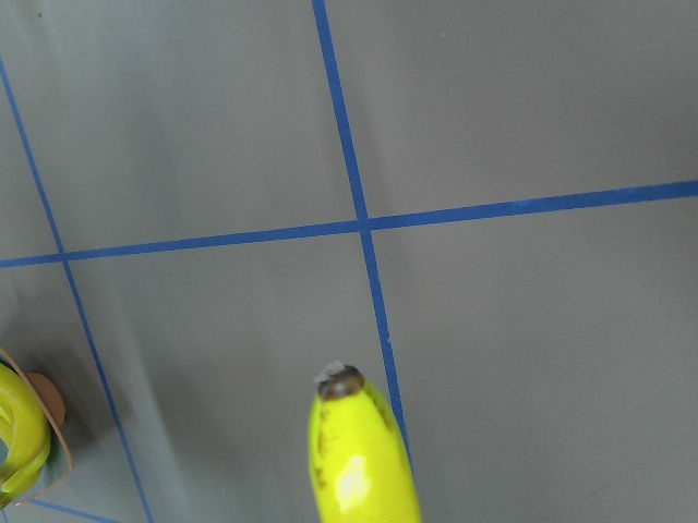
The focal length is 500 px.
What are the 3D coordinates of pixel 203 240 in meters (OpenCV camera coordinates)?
(-0.143, -0.019, 0.495)

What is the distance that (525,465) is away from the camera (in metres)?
0.414

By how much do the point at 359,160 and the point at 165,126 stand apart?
7.94 inches

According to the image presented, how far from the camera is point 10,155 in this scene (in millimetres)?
586

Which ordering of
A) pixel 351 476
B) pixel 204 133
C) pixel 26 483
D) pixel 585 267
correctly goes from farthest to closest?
pixel 26 483 > pixel 204 133 > pixel 585 267 > pixel 351 476

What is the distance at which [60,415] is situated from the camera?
67.0cm

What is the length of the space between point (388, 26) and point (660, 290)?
260mm

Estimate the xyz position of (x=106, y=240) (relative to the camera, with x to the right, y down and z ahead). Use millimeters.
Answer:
(-269, -22, 556)

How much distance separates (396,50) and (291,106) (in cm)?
9.8

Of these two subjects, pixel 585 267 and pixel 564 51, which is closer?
pixel 564 51

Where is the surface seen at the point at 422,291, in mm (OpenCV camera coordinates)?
(60, 26, 409)

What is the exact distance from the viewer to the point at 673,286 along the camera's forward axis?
0.329 meters

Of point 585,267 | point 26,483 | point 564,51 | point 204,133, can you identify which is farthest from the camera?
point 26,483

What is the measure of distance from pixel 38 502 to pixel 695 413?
0.915 metres

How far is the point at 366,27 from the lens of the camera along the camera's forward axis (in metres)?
0.367

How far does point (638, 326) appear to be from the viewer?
346 millimetres

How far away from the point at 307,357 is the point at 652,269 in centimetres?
29.6

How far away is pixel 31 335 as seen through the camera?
0.677 m

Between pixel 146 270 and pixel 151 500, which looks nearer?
pixel 146 270

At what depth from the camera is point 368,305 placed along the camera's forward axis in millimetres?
434

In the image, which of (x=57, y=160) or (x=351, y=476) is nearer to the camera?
(x=351, y=476)

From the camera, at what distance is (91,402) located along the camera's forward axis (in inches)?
25.97

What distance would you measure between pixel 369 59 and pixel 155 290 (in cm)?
33.7
